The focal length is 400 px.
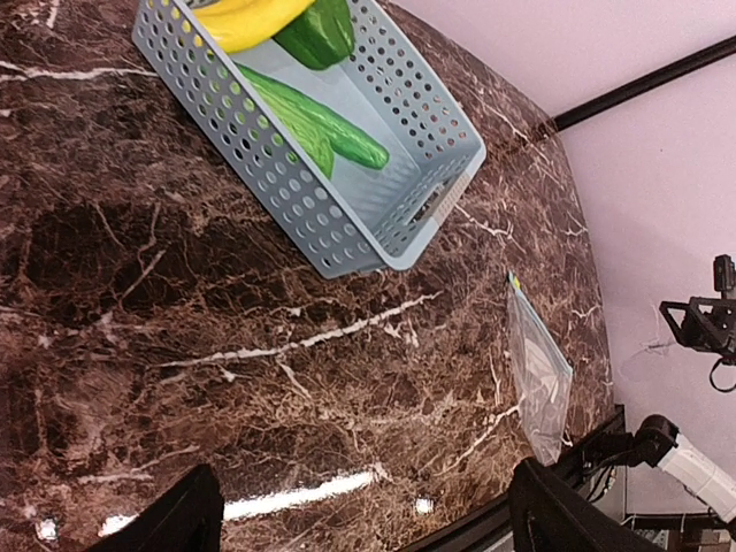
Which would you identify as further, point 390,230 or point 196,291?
point 390,230

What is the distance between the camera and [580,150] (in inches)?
34.36

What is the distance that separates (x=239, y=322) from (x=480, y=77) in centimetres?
60.0

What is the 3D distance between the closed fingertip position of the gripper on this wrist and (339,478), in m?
0.215

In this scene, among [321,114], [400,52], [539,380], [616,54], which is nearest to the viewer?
[321,114]

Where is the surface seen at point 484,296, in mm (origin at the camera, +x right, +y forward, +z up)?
(150, 452, -22)

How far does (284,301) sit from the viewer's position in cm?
28.9

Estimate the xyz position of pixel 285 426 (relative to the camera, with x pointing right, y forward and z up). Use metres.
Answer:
(-0.052, 0.266, -0.106)

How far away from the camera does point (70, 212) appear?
20.5 centimetres

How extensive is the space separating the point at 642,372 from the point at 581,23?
2.451 ft

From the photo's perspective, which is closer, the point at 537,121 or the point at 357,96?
the point at 357,96

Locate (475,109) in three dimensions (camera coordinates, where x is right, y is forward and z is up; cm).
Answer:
(18.4, 56.2, 26.2)

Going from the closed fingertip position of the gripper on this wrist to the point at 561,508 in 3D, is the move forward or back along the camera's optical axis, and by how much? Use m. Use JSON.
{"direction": "back", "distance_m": 0.029}

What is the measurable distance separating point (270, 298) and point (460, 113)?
251 millimetres

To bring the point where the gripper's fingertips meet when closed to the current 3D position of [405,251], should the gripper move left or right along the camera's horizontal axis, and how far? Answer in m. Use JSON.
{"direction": "right", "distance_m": 0.029}

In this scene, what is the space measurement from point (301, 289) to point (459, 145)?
0.218 m

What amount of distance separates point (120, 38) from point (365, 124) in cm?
25.2

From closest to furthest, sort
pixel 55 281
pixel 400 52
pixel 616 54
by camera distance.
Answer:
1. pixel 55 281
2. pixel 400 52
3. pixel 616 54

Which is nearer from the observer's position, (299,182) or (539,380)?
(299,182)

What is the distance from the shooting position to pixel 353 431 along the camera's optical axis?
29.9cm

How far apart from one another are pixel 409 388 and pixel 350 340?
3.03 inches

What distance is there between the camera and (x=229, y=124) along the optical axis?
24.8 centimetres

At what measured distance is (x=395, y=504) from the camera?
0.998 ft

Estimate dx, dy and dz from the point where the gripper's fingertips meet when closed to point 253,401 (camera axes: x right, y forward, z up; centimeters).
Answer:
(-7.4, 16.4, -3.1)

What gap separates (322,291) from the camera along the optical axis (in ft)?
1.024

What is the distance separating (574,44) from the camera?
0.625 metres

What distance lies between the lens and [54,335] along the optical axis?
0.185 meters
